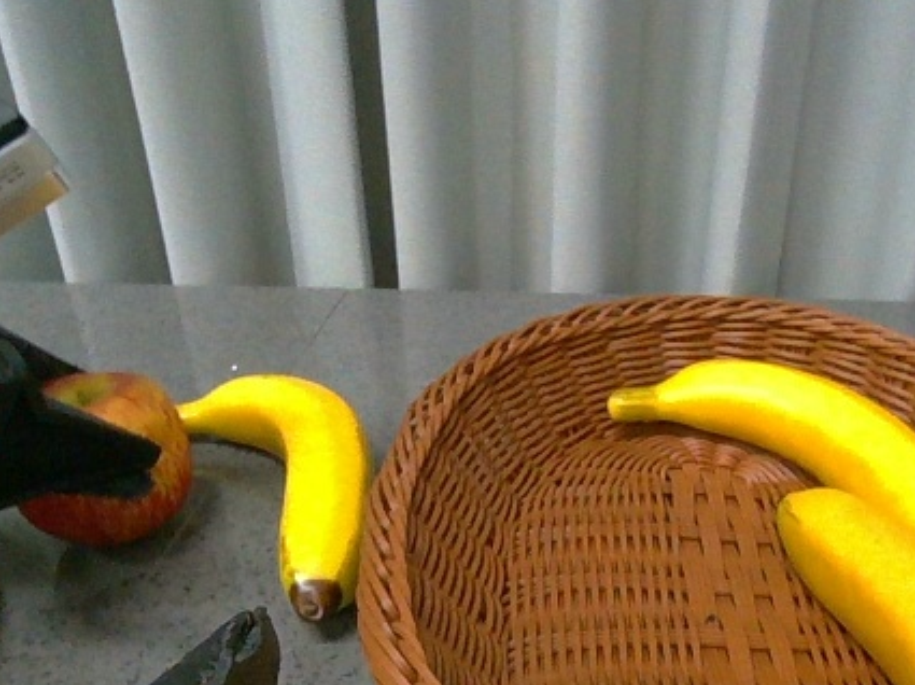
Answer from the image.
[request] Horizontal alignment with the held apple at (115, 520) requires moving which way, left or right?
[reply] left
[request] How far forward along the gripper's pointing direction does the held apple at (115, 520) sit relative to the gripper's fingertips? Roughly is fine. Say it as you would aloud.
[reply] one hundred ninety-nine millimetres
